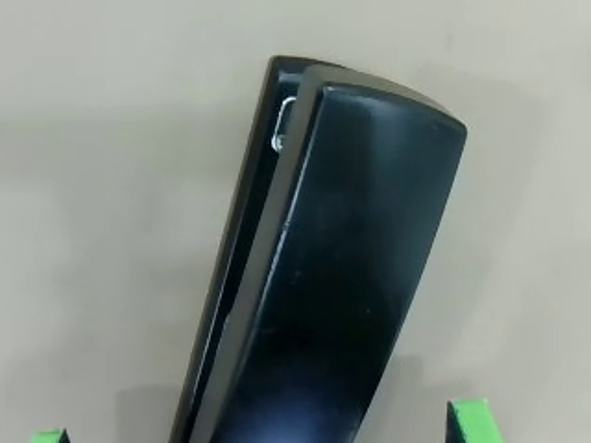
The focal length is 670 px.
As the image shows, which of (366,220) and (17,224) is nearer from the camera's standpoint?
(366,220)

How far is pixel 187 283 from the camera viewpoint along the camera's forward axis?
0.16 m

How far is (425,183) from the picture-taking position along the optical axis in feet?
0.38

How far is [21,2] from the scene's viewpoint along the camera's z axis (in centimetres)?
14.3

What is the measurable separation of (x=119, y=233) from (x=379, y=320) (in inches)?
2.72

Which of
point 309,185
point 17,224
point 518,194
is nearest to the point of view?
point 309,185

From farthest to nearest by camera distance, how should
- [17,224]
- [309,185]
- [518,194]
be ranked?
[518,194], [17,224], [309,185]

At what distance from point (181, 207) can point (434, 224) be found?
66 millimetres

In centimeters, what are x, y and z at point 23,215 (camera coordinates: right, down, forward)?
(-6.5, -0.2, 15.1)

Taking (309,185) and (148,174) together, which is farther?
(148,174)

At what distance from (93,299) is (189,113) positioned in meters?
0.05

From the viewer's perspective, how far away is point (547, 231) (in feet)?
0.58

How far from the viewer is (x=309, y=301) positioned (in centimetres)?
11.6

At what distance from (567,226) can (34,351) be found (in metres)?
0.15

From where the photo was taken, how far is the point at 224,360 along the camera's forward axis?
127mm

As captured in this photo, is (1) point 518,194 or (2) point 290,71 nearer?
(2) point 290,71

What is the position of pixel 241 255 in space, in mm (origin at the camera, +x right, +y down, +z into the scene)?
(-12, 8, 152)

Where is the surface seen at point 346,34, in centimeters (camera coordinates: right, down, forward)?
(1.3, -4.6, 16.0)

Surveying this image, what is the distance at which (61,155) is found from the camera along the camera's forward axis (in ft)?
0.49

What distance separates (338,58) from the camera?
0.525 feet

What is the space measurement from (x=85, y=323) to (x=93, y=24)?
7.3 cm

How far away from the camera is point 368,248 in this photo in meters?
0.12
